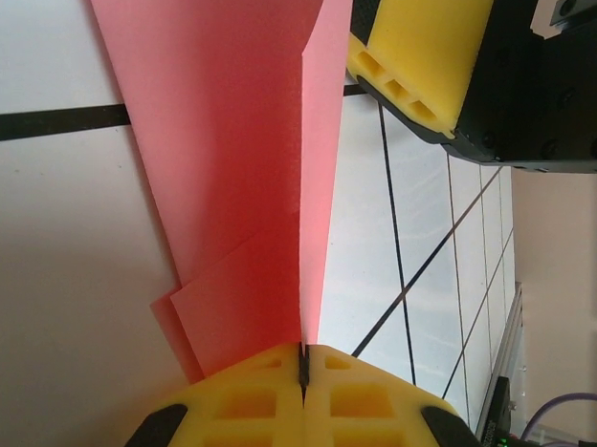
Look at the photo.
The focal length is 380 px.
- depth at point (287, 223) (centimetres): 8.5
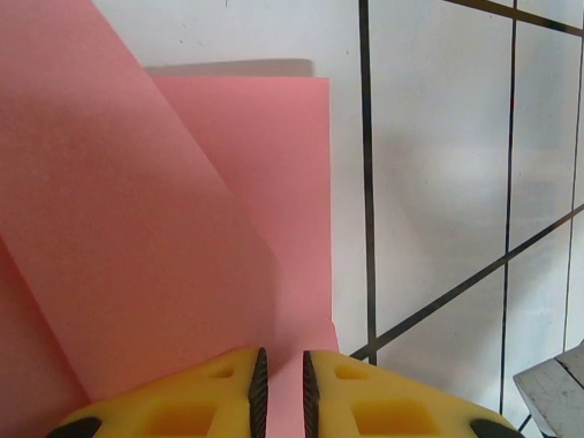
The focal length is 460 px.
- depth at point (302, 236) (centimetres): 10.2
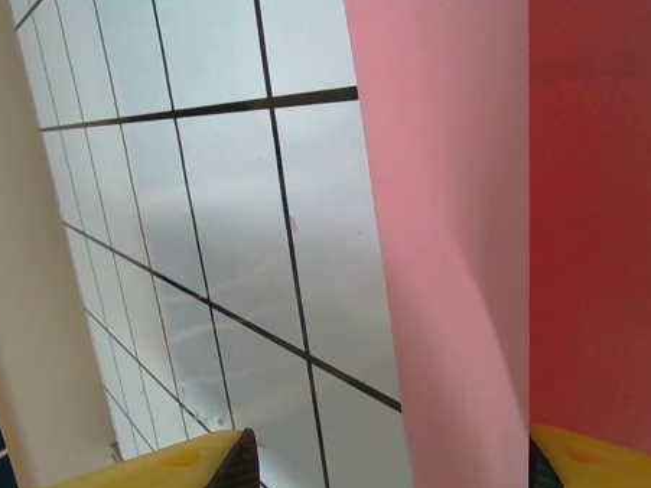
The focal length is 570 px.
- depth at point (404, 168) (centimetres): 15.0
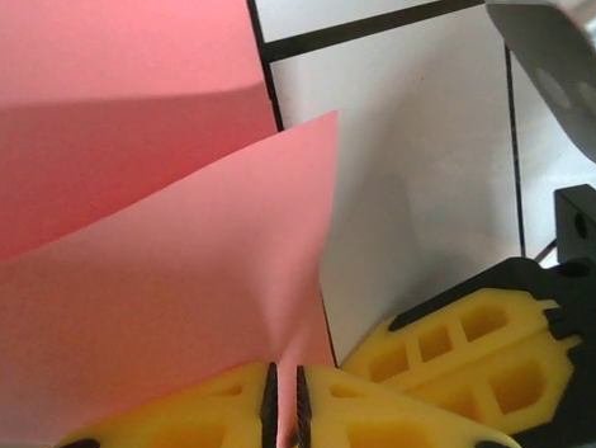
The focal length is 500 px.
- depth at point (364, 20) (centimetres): 11.7
